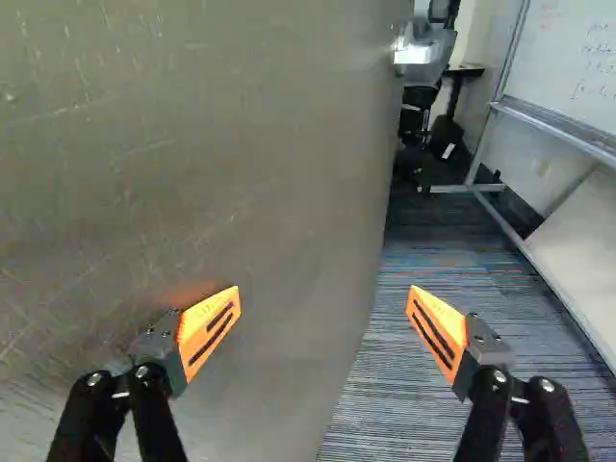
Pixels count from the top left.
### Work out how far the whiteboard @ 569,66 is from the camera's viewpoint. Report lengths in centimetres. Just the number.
89.1

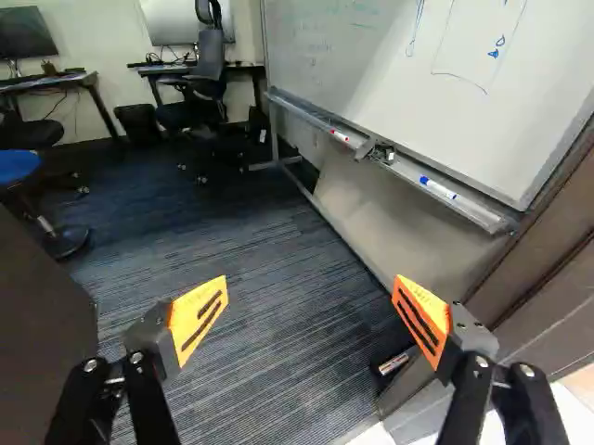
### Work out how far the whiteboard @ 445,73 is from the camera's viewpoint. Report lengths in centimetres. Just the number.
56.0

